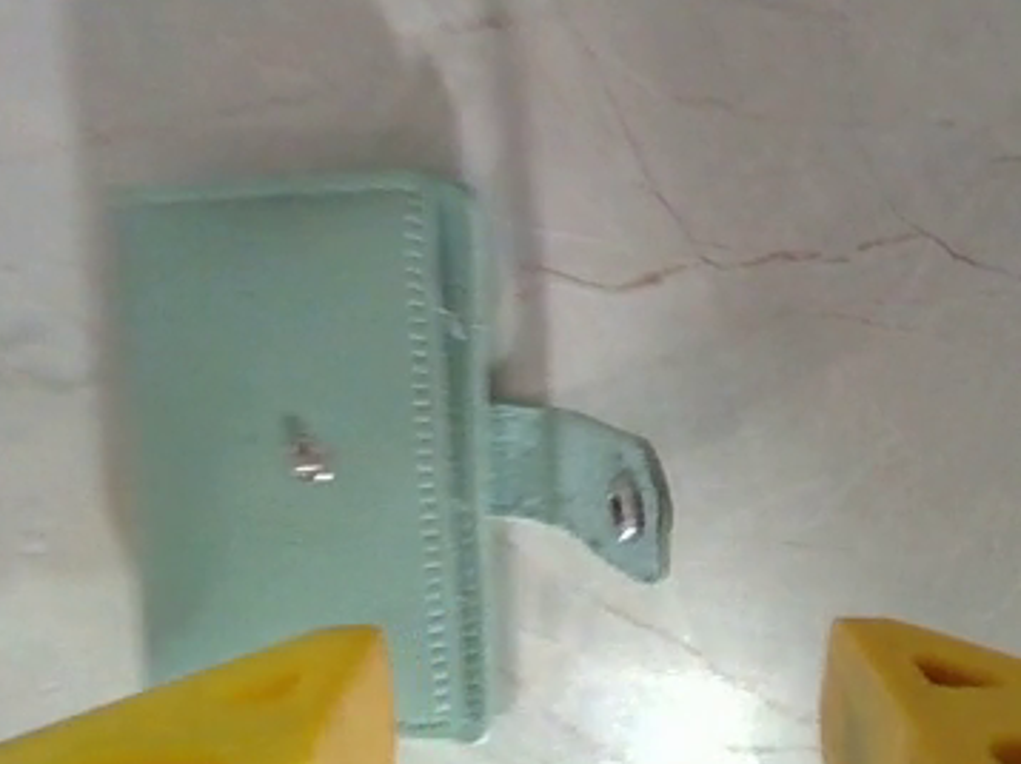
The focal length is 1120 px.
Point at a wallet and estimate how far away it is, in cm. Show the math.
Position in the image: (323, 457)
Opposite edges: (366, 177), (422, 732)
Span in pixels = sqrt((422 - 366)**2 + (732 - 177)**2) = 558 px
Physical span ~ 10.4 cm
Distance = focal length * physical span / span in pixels = 1120 * 10.4 / 558 = 20.9 cm
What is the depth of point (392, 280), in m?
0.21
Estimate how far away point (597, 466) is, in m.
0.20
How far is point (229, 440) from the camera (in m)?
0.22
